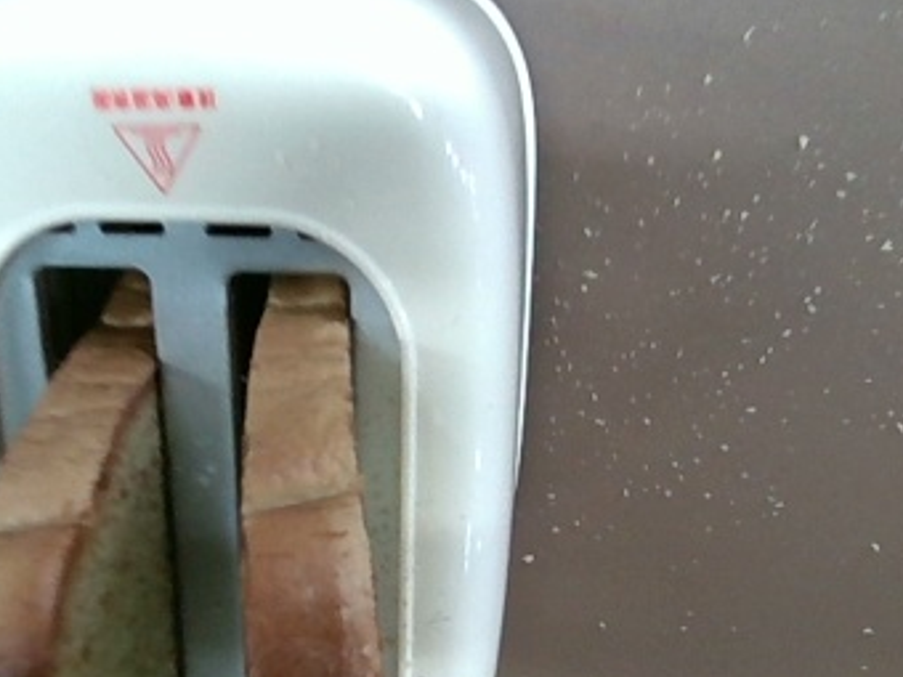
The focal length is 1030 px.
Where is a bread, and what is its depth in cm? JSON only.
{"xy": [312, 635], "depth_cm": 13.8}
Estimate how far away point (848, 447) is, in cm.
36.6
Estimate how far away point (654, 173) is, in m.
0.34
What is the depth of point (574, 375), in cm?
37.0
